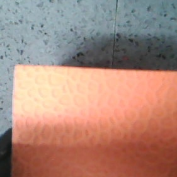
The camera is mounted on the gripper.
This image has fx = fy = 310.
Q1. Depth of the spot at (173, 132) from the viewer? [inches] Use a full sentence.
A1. The spot at (173, 132) has a depth from the camera of 4.1 in.

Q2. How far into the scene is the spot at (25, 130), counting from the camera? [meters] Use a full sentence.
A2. Seen from the camera, the spot at (25, 130) lies at a depth of 0.103 m.

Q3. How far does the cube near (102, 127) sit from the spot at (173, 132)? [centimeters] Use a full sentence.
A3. The straight-line distance between the spot at (173, 132) and the cube near (102, 127) is 2.3 cm.

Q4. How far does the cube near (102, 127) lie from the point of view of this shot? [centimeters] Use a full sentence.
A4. From the viewpoint of this photo, the cube near (102, 127) is 10.3 cm away.

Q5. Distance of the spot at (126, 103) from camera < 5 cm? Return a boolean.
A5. False

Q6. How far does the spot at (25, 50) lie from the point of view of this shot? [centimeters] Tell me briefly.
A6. The spot at (25, 50) is at a depth of 17.0 cm.

